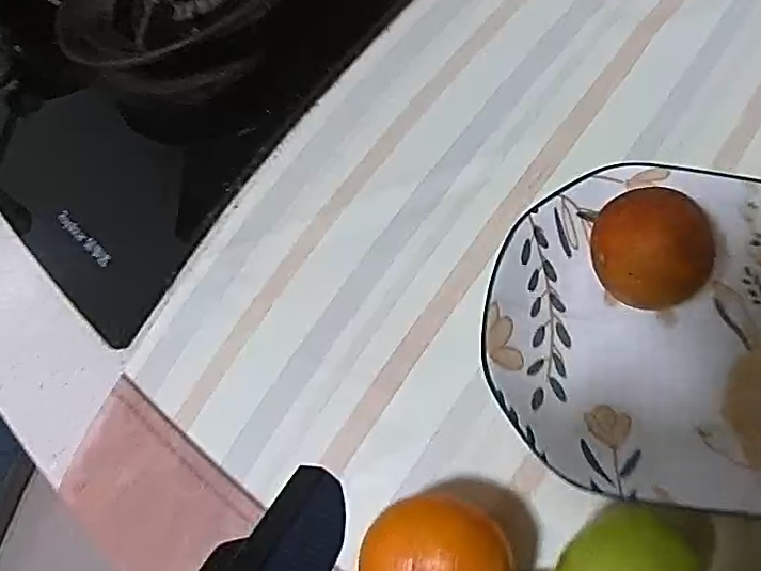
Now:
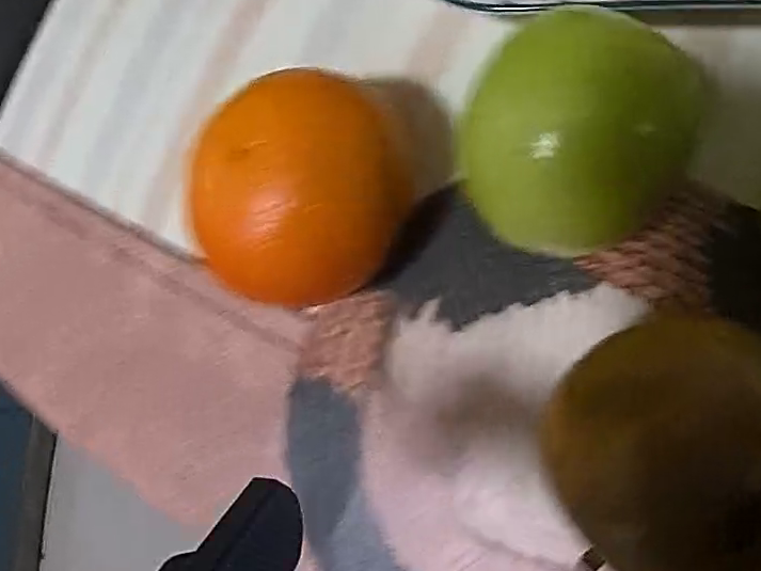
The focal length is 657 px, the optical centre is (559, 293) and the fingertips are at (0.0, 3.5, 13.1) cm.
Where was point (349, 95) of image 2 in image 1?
[482, 527]
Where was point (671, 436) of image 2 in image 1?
out of view
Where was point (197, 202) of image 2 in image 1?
[363, 558]
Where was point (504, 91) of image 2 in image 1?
[585, 562]
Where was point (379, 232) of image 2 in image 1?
out of view
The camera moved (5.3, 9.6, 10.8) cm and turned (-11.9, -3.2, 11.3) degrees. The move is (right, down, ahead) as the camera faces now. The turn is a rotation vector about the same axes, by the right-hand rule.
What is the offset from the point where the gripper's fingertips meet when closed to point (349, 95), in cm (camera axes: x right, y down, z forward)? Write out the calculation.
Match in image 1: (482, 527)
Lens distortion: too large to triangulate
Estimated depth ≈ 15.4 cm
Right of the camera ≈ -5.3 cm
Down from the camera ≈ -5.0 cm
Offset = (right, down, depth) - fingertips = (-5.3, -5.0, 15.4) - (0.0, 3.5, 13.1) = (-5.3, -8.5, 2.3) cm
Between the fingers? no
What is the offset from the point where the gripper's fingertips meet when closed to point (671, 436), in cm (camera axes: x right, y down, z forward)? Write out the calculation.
Match in image 1: out of view, so can't triangulate
Estimated depth ≈ 11.1 cm
Right of the camera = (x - centre x) * depth / focal length = (671 - 559) * 11.1 / 657 = 1.9 cm
Down from the camera = (y - centre y) * depth / focal length = (436 - 293) * 11.1 / 657 = 2.4 cm
Offset = (right, down, depth) - fingertips = (1.9, 2.4, 11.1) - (0.0, 3.5, 13.1) = (1.9, -1.1, -2.0) cm
Between the fingers? maybe
